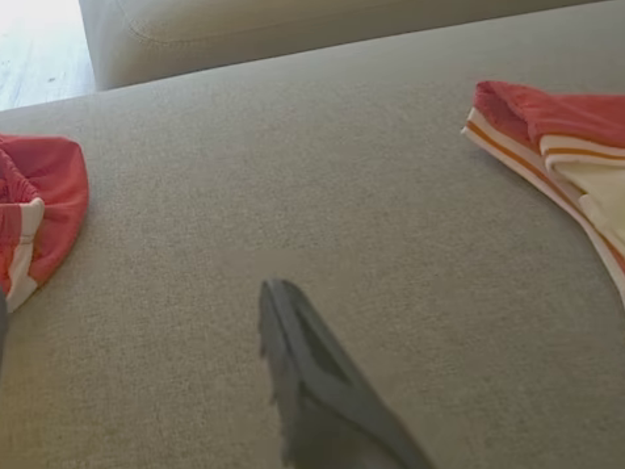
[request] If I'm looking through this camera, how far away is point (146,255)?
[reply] The depth is 288 millimetres.
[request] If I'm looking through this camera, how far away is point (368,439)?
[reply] The depth is 79 millimetres.
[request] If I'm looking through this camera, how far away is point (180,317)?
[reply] The depth is 259 millimetres.
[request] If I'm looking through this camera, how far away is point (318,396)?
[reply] The depth is 83 millimetres.
